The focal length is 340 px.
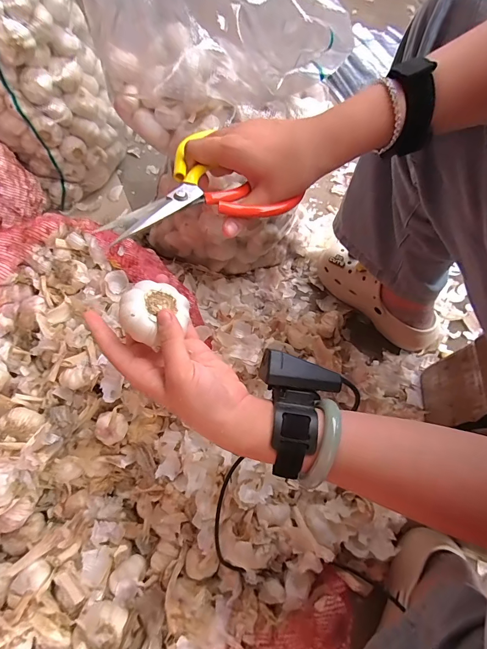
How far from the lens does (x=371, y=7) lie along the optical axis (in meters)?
1.246

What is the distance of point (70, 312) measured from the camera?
0.510 meters

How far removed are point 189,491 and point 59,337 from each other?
279 mm

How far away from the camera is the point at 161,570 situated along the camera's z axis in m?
0.418

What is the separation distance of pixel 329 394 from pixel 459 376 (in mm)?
196

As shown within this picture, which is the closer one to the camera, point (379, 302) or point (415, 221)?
point (415, 221)

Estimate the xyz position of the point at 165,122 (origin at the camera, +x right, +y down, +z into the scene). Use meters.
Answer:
(-0.112, -0.291, 0.492)

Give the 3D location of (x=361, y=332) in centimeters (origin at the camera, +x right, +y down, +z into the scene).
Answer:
(22.6, 1.5, 65.8)

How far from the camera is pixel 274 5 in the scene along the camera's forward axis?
0.397 metres

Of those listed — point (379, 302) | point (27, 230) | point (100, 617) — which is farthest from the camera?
point (379, 302)

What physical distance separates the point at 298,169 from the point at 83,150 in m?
0.567

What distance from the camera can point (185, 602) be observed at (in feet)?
1.337

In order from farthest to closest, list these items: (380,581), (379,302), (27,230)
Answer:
(379,302) → (27,230) → (380,581)

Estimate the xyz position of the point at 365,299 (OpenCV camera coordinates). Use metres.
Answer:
(0.222, -0.046, 0.626)

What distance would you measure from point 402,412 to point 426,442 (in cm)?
32.4

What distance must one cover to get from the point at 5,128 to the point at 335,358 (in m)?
0.698

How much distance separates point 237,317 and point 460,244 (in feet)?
1.046

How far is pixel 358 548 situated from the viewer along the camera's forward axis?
467 mm

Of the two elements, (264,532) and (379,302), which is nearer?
(264,532)

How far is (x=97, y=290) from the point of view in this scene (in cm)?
52.5

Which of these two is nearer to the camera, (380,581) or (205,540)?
(205,540)

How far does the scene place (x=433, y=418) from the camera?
1.835 feet

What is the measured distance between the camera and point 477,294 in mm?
393
